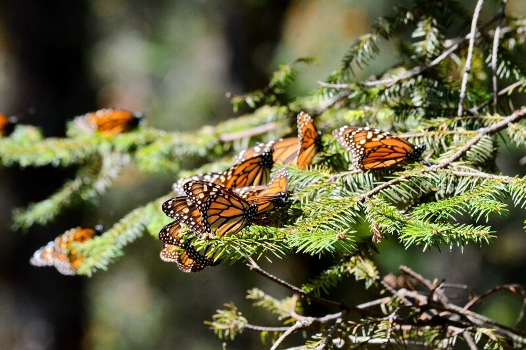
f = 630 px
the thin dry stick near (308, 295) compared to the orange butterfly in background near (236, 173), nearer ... thin dry stick
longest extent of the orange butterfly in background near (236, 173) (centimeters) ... 6.6
